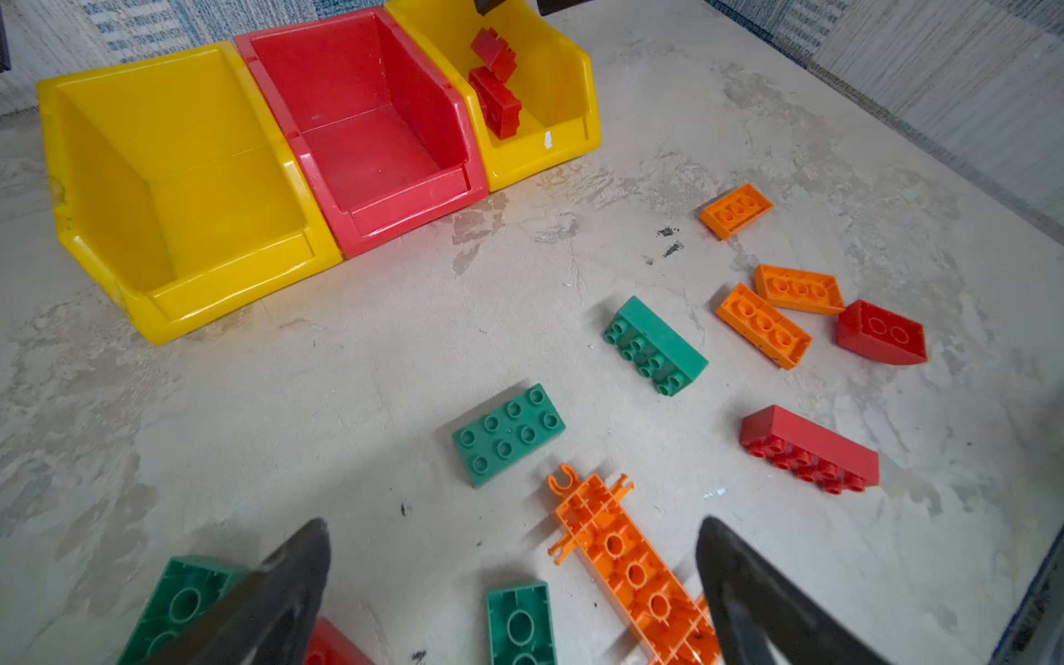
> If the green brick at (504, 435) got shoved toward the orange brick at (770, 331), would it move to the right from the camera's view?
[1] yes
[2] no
[1] yes
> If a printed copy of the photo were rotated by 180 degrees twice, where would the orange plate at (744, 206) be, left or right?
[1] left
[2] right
[2] right
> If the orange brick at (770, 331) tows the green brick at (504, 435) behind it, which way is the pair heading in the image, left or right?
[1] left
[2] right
[2] right
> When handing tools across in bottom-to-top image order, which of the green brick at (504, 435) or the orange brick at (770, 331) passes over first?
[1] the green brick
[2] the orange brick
[1] the green brick
